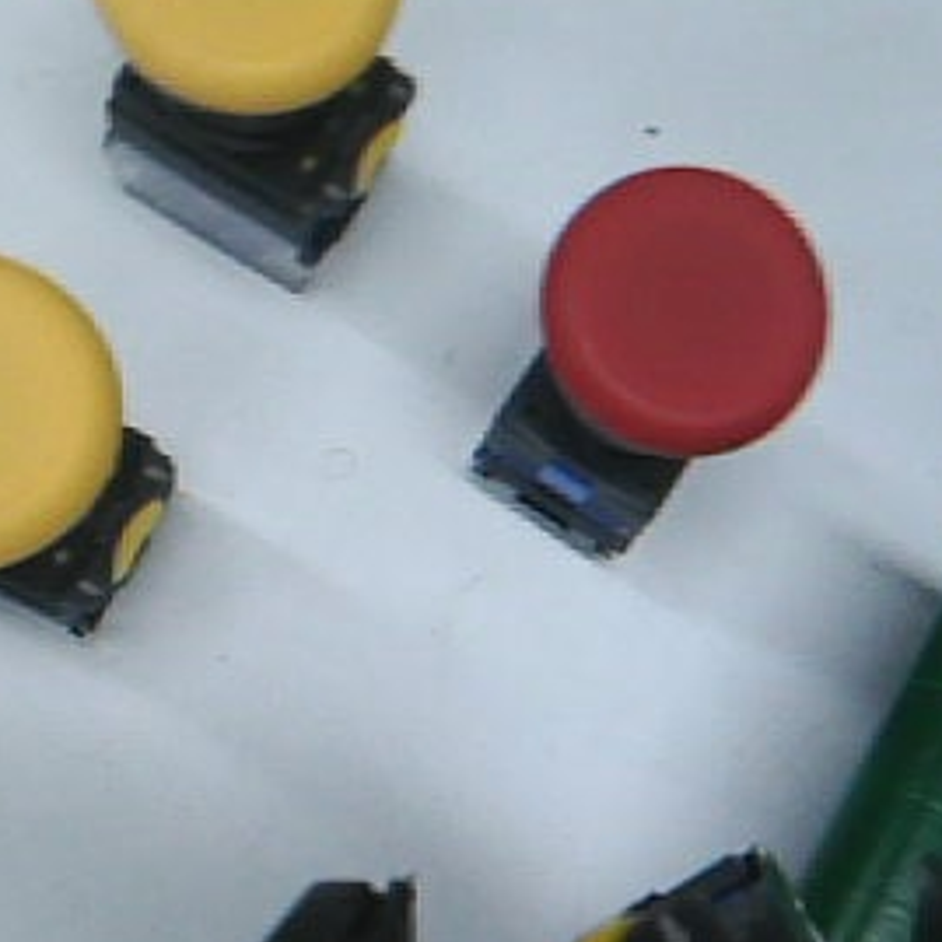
**Within the frame, could more equal-width items be lined up side by side to the right of the red button near column 681, row 309 than to its left?**
No

**Cropping away the half of the image with the red button near column 681, row 309, which half would be kept, right or left?**
Left

